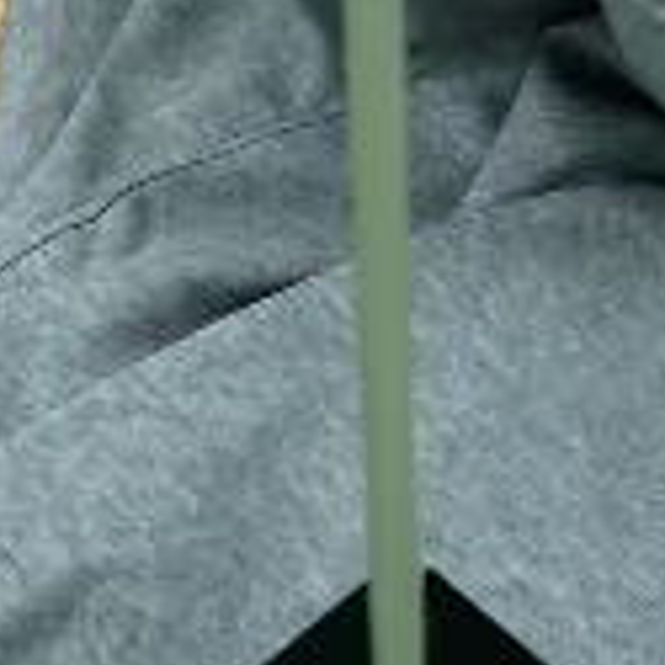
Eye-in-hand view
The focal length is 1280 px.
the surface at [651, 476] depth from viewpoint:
39 centimeters
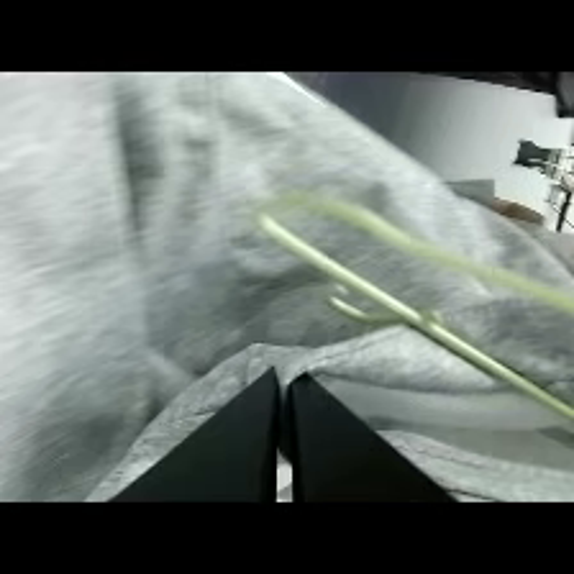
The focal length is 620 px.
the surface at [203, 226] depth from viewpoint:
31 centimeters
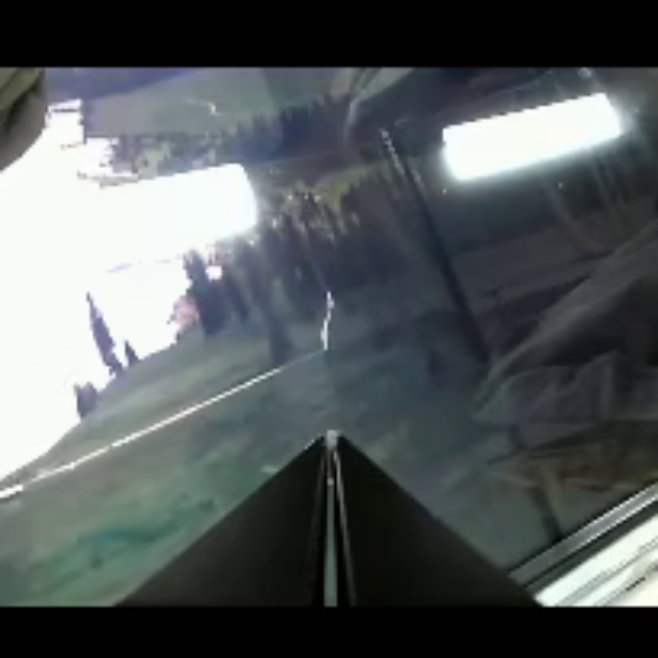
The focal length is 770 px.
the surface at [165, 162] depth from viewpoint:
55 centimeters
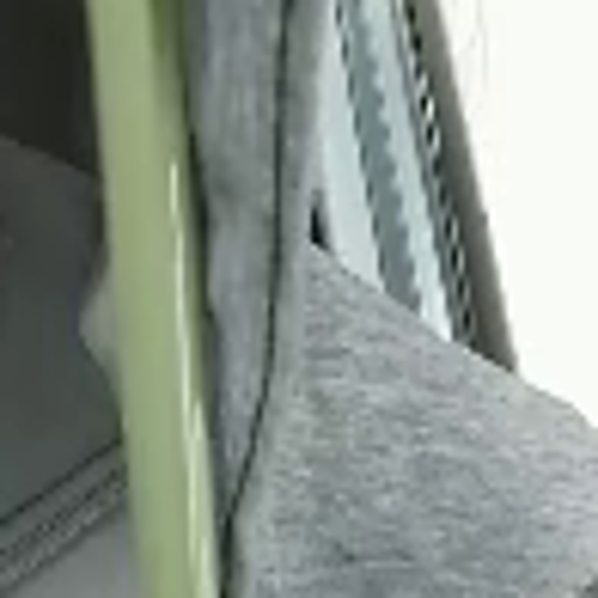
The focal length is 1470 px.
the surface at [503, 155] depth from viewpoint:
40 centimeters
